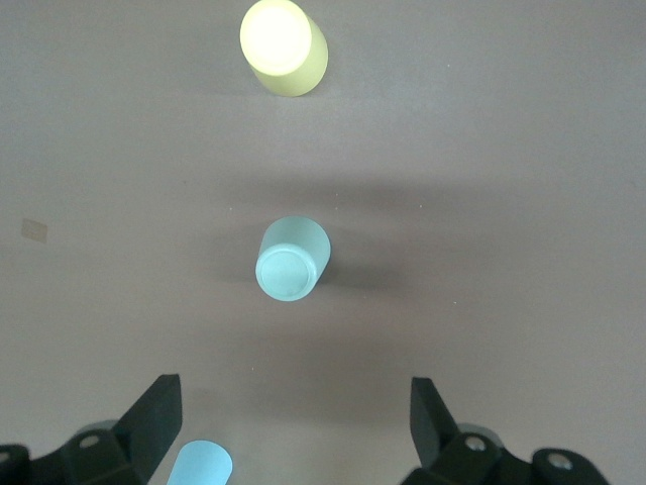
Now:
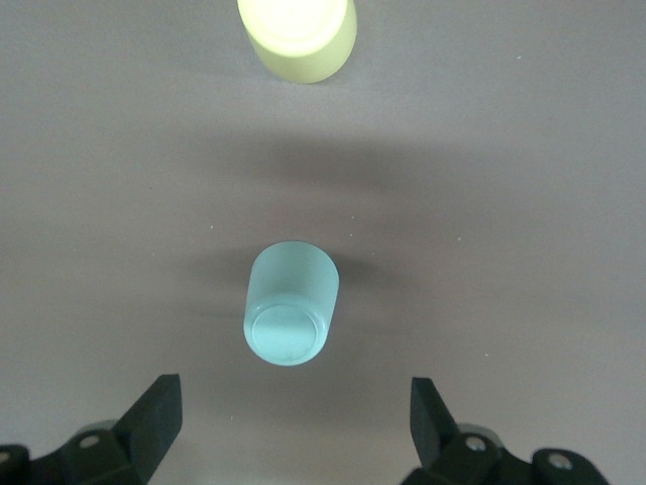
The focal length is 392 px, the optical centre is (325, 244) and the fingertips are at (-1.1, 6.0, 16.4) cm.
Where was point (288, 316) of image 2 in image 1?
[287, 259]
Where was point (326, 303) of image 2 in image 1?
[318, 255]
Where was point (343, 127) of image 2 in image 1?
[324, 126]
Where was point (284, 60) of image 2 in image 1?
[274, 78]
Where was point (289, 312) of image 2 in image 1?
[287, 256]
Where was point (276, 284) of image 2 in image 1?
[279, 239]
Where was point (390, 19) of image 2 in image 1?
[351, 45]
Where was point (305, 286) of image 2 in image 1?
[300, 240]
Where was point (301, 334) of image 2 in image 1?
[297, 274]
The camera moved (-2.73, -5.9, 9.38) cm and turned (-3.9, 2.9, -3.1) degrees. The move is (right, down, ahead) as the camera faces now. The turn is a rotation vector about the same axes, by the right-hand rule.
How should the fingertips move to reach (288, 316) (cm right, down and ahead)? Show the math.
Same point in image 1: (287, 259)
Lens distortion: small
With the camera's turn undone = (287, 259) rotated by (3.9, -2.9, 3.1) degrees = (267, 230)
Disparity in y = 230 − 316 = -86 px
Pixels from centre = 230 − 244 = -14 px
Depth = (focal length × move down − pixels from centre × move ahead) / disparity = (392 × (-5.9) − (-14) × 9.38) / (-86) = (-2312.8 − (-131.32)) / (-86) = -2181.48 / (-86) = 25.4 cm
Right of the camera = (x − centre x) × depth / focal length = (288 − 325) × 25.4 / 392 = -2.4 cm
Down from the camera = (y − centre y) × depth / focal length = (316 − 244) × 25.4 / 392 = 4.7 cm
Offset = (right, down, depth) − fingertips = (-2.4, 4.7, 25.4) − (-1.1, 6.0, 16.4) = (-1.3, -1.3, 9.0) cm
Would the fingertips close on that exact spot? no
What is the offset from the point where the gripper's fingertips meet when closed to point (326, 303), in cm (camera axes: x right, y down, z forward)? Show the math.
Same point in image 1: (318, 255)
Lens distortion: small
With the camera's turn undone = (318, 255) rotated by (3.9, -2.9, 3.1) degrees = (298, 227)
Disparity in y = 227 − 303 = -76 px
Pixels from centre = 227 − 244 = -17 px
Depth = (focal length × move down − pixels from centre × move ahead) / disparity = (392 × (-5.9) − (-17) × 9.38) / (-76) = (-2312.8 − (-159.46)) / (-76) = -2153.34 / (-76) = 28.3 cm
Right of the camera = (x − centre x) × depth / focal length = (326 − 325) × 28.3 / 392 = 0.1 cm
Down from the camera = (y − centre y) × depth / focal length = (303 − 244) × 28.3 / 392 = 4.3 cm
Offset = (right, down, depth) − fingertips = (0.1, 4.3, 28.3) − (-1.1, 6.0, 16.4) = (1.2, -1.7, 11.9) cm
Would the fingertips close on that exact spot? no
